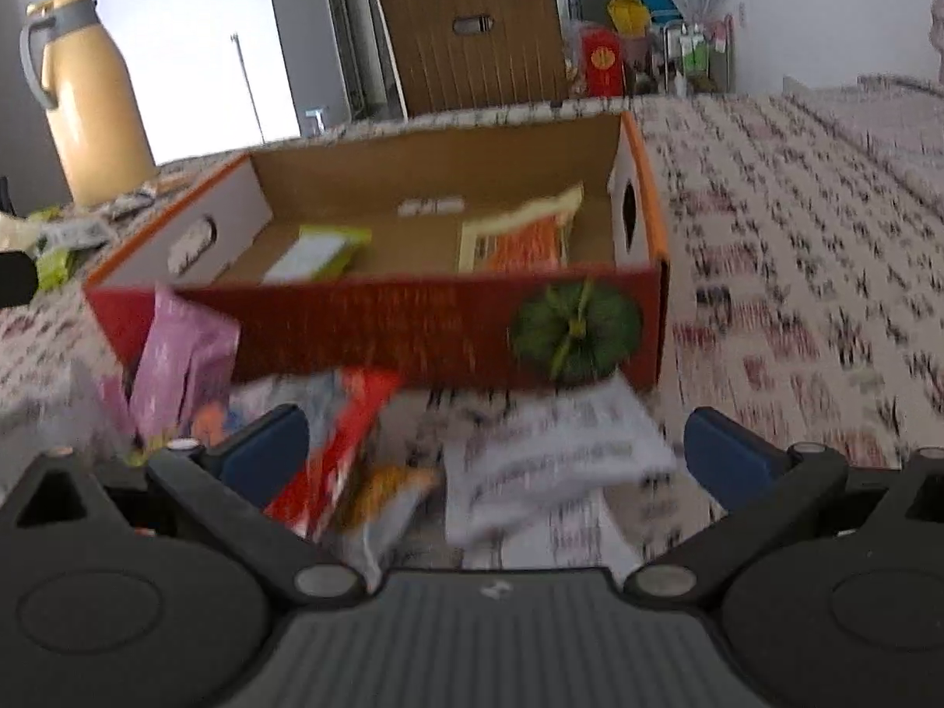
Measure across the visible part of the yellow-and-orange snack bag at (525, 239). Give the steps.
Physical span ≈ 7.9 cm
Opposite edges: (457, 262), (572, 225)
Apparent span = √((572 − 457)² + (262 − 225)²) = 121 px
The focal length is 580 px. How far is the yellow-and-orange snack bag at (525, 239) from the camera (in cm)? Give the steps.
Distance from the camera = focal length × physical span ÷ apparent span = 580 × 7.9 ÷ 121 = 37.9 cm
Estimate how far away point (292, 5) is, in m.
2.666
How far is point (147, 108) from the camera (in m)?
2.700
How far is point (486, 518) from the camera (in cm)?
18.9
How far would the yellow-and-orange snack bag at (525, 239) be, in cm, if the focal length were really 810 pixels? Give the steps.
Distance from the camera = focal length × physical span ÷ apparent span = 810 × 7.9 ÷ 121 = 52.9 cm
